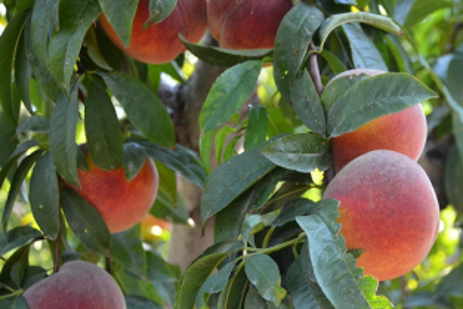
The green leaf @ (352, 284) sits 57.6 centimetres from the camera.
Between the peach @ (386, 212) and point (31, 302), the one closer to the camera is the peach @ (386, 212).
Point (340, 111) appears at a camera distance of 67.9 centimetres.
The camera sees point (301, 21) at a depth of 73.1 centimetres.
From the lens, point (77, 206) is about 83.3 centimetres away.
